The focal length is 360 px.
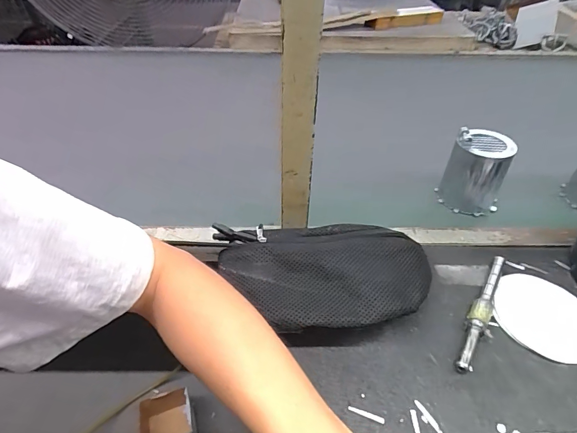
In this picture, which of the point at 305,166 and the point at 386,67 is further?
the point at 386,67

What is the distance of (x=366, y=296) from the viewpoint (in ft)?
1.34

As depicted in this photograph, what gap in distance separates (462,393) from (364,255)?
0.18 metres

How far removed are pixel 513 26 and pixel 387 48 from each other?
470 millimetres

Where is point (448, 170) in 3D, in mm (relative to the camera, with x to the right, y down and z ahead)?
(270, -78, 601)

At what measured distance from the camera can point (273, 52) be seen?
1159 millimetres

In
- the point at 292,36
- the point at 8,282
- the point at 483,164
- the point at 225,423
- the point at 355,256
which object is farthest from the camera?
the point at 225,423

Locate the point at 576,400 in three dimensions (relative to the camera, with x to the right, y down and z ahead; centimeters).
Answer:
(30.7, 19.6, 37.9)

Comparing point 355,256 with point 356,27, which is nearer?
point 355,256

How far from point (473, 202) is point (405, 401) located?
355 millimetres

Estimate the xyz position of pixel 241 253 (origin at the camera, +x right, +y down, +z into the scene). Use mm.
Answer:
(-57, 46, 440)

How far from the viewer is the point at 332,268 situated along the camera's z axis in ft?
1.39

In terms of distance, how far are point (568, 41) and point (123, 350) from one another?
188.7cm

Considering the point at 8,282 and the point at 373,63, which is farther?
the point at 373,63

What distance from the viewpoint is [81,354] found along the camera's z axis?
3.898ft

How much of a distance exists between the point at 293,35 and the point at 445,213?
0.42 meters

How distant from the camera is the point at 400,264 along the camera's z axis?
17.01 inches

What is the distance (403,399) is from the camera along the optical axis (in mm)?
379

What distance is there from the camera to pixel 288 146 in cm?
44.0

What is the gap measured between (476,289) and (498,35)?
1.29 meters

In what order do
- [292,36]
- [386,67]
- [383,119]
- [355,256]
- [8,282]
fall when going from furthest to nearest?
[383,119] > [386,67] > [355,256] > [292,36] > [8,282]

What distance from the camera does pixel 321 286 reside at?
1.370ft

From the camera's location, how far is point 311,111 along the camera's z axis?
1.333ft
